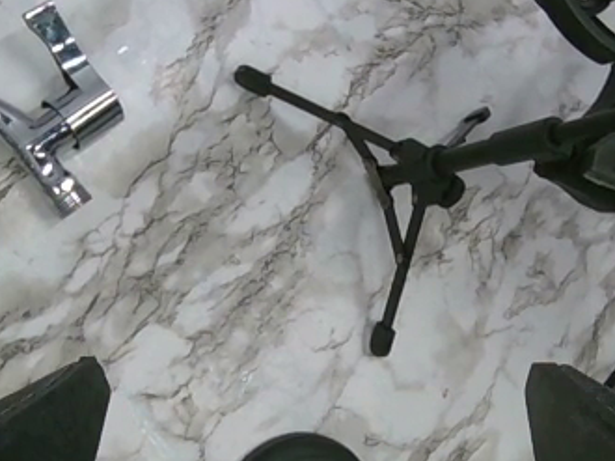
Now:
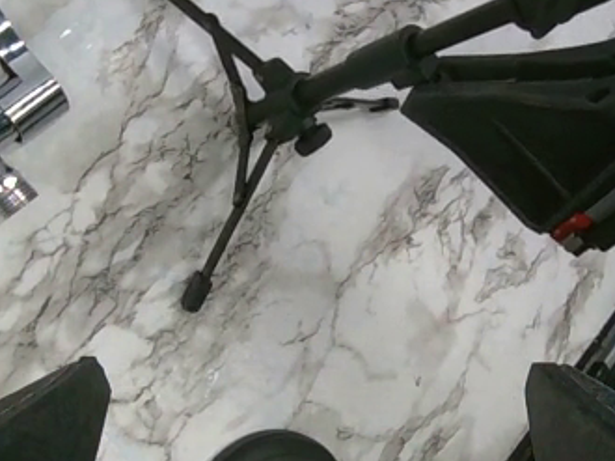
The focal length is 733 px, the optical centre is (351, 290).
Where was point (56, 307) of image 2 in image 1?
[104, 304]
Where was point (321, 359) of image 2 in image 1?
[351, 366]
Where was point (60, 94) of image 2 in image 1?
[116, 105]
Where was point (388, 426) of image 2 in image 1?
[414, 436]
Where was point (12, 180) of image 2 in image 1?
[69, 183]
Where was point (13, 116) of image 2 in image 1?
[73, 124]
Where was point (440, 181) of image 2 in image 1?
[472, 200]
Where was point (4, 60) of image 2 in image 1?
[67, 73]
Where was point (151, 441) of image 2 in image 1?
[187, 437]
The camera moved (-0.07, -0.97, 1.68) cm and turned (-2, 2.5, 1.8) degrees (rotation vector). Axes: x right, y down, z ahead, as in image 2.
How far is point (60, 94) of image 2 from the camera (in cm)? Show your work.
Same point in image 1: (116, 105)
Lens distortion: small
Without the rotation = (116, 105) rotated by (2, -2.5, -1.8) degrees = (72, 83)
Disparity in x = 72 - 60 = 12 px
Pixels from centre = 72 - 351 = -279 px
Depth = (focal length · move right - pixels from centre · move ahead) / disparity = (733 · (-0.07) - (-279) · 1.68) / 12 = (-51.31 - (-468.72)) / 12 = 417.41 / 12 = 34.8 cm
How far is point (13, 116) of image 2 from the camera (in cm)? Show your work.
Same point in image 1: (73, 124)
Lens distortion: small
Without the rotation = (73, 124) rotated by (2, -2.5, -1.8) degrees = (28, 103)
Disparity in x = 28 - 13 = 15 px
Pixels from centre = 28 - 351 = -323 px
Depth = (focal length · move right - pixels from centre · move ahead) / disparity = (733 · (-0.07) - (-323) · 1.68) / 15 = (-51.31 - (-542.64)) / 15 = 491.33 / 15 = 32.8 cm
